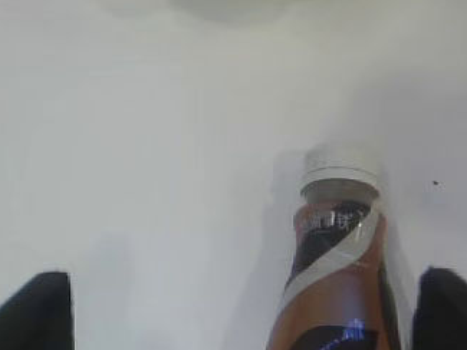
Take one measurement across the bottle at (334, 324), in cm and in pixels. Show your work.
Physical size ~ 4.4 cm
Opposite edges: (277, 322), (397, 327)
Size in pixels = sqrt((397 - 277)**2 + (327 - 322)**2) = 120 px
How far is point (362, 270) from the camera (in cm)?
26.6
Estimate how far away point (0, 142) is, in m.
0.360
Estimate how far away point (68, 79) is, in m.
0.366
